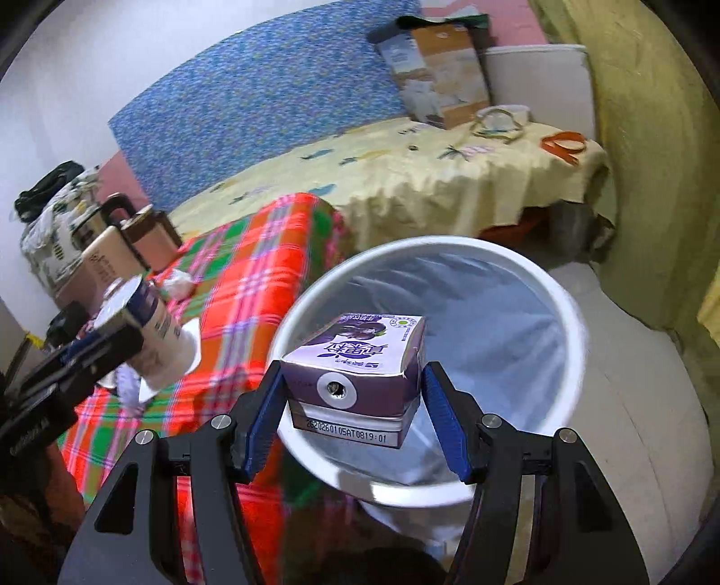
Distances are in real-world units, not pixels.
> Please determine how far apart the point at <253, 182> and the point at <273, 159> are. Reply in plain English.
They're about 26.1 cm apart.
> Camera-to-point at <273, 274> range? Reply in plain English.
32.1 cm.
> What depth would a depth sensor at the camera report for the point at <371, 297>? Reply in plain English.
Approximately 29.9 cm.
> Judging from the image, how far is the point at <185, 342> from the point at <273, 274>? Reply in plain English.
Roughly 17.8 cm.
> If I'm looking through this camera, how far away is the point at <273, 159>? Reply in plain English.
It's roughly 132.1 cm from the lens.
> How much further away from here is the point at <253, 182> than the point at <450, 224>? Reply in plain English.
The gap is 51.8 cm.
